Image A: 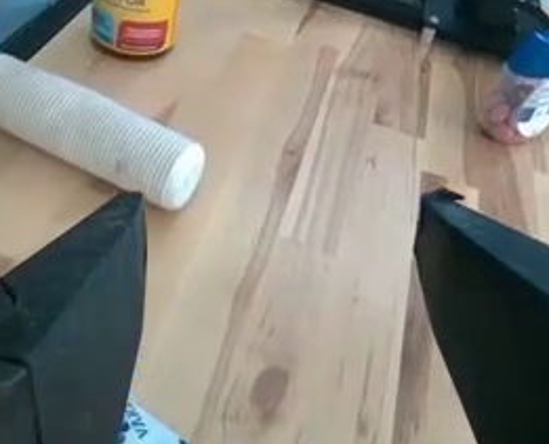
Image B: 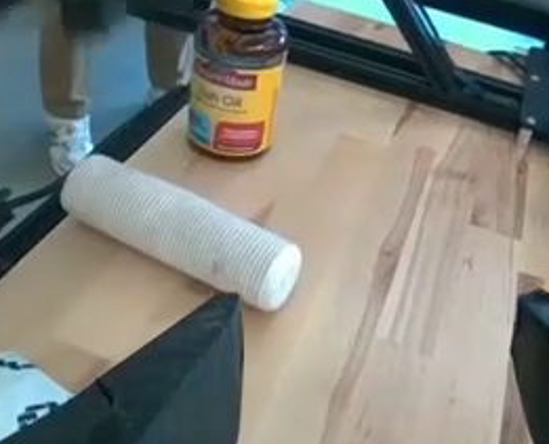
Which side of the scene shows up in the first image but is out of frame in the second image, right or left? right
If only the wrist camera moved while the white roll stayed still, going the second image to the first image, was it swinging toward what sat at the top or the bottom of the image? the bottom
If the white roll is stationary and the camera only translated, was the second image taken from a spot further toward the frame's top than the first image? yes
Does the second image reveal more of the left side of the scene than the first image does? yes
